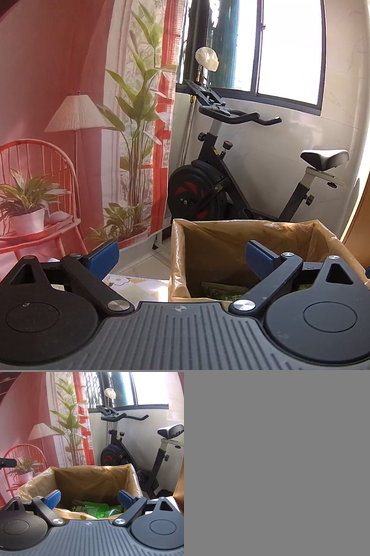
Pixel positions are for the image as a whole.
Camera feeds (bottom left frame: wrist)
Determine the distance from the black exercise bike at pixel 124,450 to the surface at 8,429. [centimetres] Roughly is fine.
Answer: Roughly 110 cm in a straight line.
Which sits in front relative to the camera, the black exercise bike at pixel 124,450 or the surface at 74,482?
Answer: The closer one is the surface at 74,482.
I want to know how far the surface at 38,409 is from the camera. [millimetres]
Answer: The camera is 697 mm from the surface at 38,409.
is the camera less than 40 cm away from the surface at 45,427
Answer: no
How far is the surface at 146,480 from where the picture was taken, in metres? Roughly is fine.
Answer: It's roughly 0.92 m from the lens.
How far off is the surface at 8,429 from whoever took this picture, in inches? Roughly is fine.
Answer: Around 24 in.
